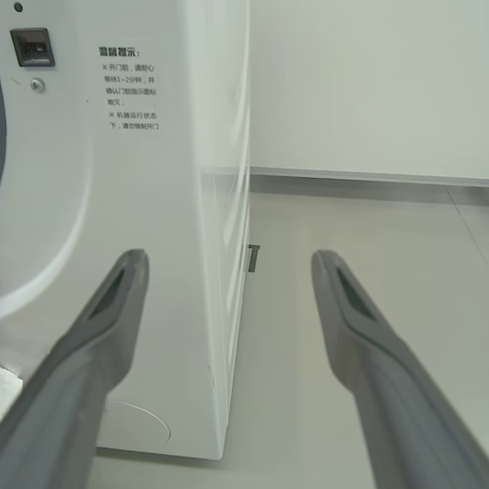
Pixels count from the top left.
Which side edge, right or left, would the washing machine seen at (53, 27) leave the frame through if it took the longest horizontal path out? Return JSON.
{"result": "right"}
Where would you grab the washing machine seen at (53, 27), its right or left side, to pull it out toward the nearest side edge of the image? Return JSON.
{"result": "left"}
